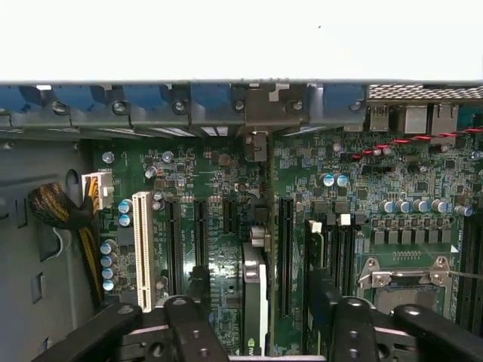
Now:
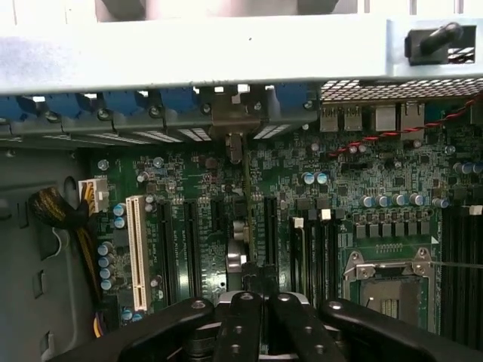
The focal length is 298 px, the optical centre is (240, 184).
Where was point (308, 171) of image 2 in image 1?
[327, 172]
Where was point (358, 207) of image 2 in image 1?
[377, 212]
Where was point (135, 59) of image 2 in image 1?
[174, 46]
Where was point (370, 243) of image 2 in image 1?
[387, 250]
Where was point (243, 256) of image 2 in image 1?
[262, 265]
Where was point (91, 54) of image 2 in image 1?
[118, 37]
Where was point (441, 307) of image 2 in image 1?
[457, 318]
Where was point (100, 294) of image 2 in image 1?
[102, 295]
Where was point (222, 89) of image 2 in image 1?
[257, 84]
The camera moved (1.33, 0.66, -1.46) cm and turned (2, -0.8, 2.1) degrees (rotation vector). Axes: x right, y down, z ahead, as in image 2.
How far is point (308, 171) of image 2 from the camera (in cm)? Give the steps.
In image 1: (327, 172)
Lens distortion: small
Without the rotation = (327, 172) rotated by (-2, 0.8, -2.1) degrees = (331, 179)
Parallax in x = 331 − 308 = 23 px
Pixels from centre = 331 − 240 = 91 px
Depth = (focal length × move right − pixels from centre × move ahead) ÷ parallax = (298 × 1.33 − 91 × (-1.46)) ÷ 23 = (396.34 − (-132.86)) ÷ 23 = 529.2 ÷ 23 = 23.0 cm
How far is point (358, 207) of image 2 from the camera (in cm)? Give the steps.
In image 1: (377, 212)
Lens distortion: small
Without the rotation = (377, 212) rotated by (-2, 0.8, -2.1) degrees = (384, 218)
Parallax in x = 384 − 358 = 26 px
Pixels from centre = 384 − 240 = 144 px
Depth = (focal length × move right − pixels from centre × move ahead) ÷ parallax = (298 × 1.33 − 144 × (-1.46)) ÷ 26 = (396.34 − (-210.24)) ÷ 26 = 606.58 ÷ 26 = 23.3 cm
